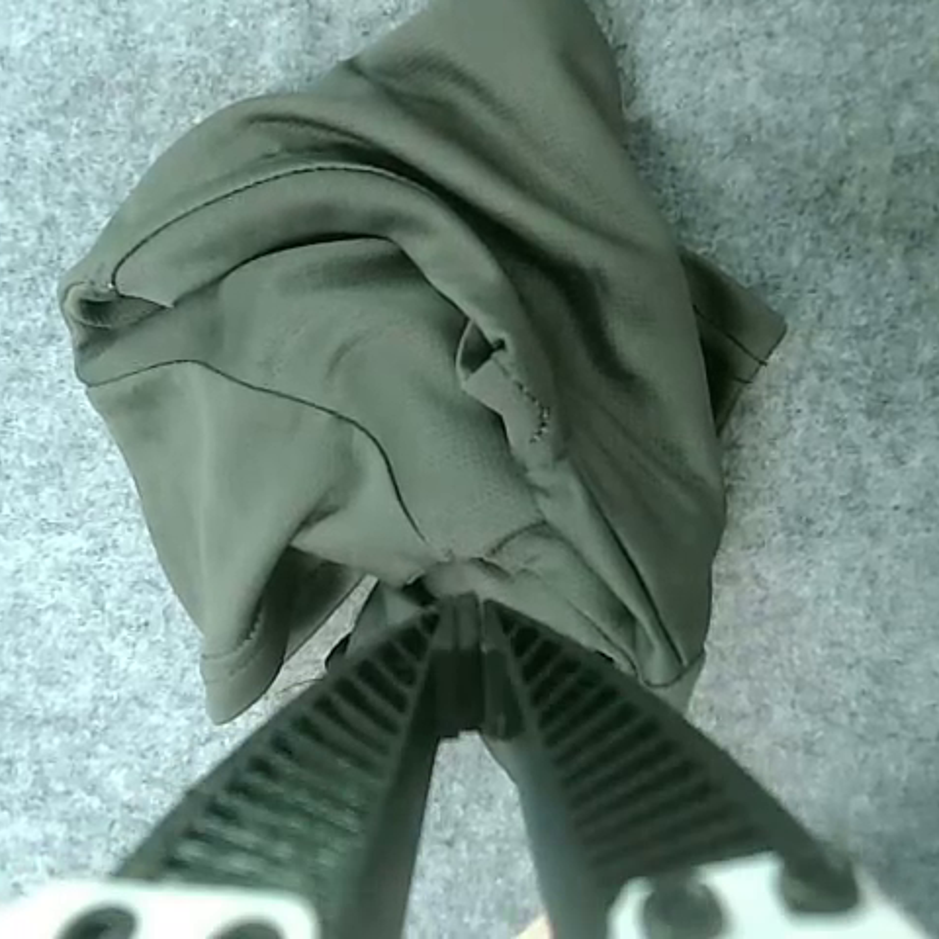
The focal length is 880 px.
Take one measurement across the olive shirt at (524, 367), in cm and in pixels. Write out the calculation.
Physical size ≈ 17.0 cm
Edge pixels: (146, 514), (739, 284)
Size in pixels = √((739 − 146)² + (514 − 284)²) = 636 px
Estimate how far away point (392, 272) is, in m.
0.19
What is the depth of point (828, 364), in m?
0.23
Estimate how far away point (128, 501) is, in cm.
25.1
